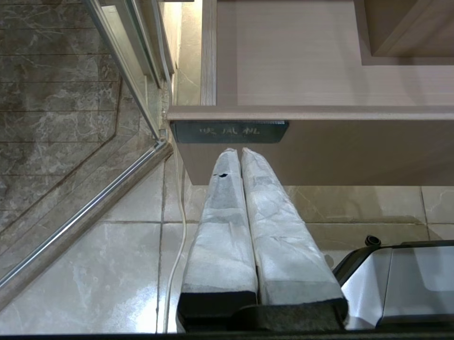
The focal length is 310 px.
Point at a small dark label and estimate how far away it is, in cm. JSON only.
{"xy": [229, 131], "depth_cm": 25.7}
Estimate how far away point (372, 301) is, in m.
0.40
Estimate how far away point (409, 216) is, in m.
0.66
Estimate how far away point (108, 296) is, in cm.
61.8
